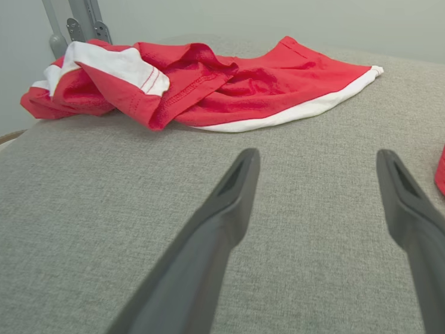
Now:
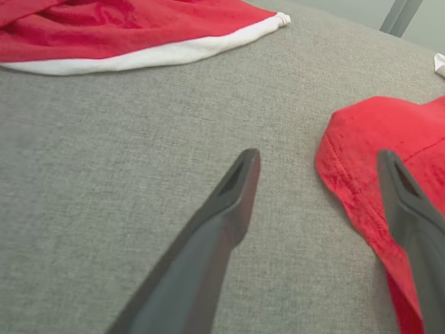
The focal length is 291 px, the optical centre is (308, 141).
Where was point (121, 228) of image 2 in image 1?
[305, 236]
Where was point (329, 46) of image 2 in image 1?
[421, 88]
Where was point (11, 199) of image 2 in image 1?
hidden
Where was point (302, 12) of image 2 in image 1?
[389, 62]
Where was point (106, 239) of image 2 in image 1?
[297, 243]
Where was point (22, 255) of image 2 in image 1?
[246, 255]
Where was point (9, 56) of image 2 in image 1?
[207, 122]
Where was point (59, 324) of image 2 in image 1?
[279, 303]
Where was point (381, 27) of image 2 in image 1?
out of view
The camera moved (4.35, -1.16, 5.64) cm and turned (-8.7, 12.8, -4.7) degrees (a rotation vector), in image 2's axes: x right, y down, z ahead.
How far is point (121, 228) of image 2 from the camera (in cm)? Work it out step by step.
In image 1: (305, 236)
Lens distortion: too large to triangulate
Depth ≈ 14.4 cm
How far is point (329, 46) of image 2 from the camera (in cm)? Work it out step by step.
In image 1: (421, 88)
Lens distortion: small
With the camera's turn undone = (421, 88) rotated by (8.7, -12.8, 4.7) degrees = (359, 52)
Disparity in x = 359 − 329 = 30 px
Pixels from centre = 359 − 308 = 51 px
Depth = (focal length × move right − pixels from centre × move ahead) ÷ disparity = (291 × 4.35 − 51 × 5.64) ÷ 30 = (1265.85 − 287.64) ÷ 30 = 978.21 ÷ 30 = 32.6 cm
